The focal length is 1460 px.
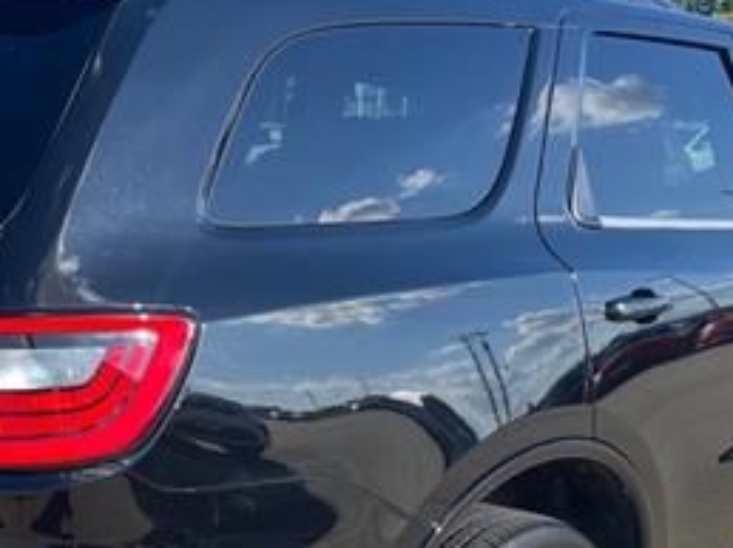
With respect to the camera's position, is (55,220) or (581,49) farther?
(581,49)

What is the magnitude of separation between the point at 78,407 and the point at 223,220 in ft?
1.36

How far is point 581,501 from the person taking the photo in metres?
3.17

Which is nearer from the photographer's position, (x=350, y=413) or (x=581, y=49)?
(x=350, y=413)

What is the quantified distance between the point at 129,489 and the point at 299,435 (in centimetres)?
31

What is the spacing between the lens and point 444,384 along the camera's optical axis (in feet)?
8.34

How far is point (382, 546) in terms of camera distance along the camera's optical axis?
7.91 feet

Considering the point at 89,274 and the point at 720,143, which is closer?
the point at 89,274

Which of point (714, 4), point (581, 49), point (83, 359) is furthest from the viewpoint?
point (714, 4)

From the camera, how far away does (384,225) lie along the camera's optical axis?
262cm

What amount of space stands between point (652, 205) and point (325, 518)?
136 cm

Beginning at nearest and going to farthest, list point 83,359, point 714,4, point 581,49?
point 83,359 → point 581,49 → point 714,4

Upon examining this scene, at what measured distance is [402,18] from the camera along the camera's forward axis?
2836mm

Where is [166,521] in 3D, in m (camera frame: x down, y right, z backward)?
(0.36, -0.30, -2.12)

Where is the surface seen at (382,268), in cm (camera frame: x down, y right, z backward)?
(-1, 3, -253)

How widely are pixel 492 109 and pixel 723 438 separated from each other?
1021 mm

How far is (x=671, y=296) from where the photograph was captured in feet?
10.6

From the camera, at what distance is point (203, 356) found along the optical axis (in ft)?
7.16

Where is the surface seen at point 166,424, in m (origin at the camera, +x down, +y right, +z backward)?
(0.22, -0.30, -2.13)

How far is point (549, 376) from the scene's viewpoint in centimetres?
279

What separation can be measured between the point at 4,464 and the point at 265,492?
0.41 meters

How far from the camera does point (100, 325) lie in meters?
2.11

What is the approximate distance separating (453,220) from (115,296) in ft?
2.74
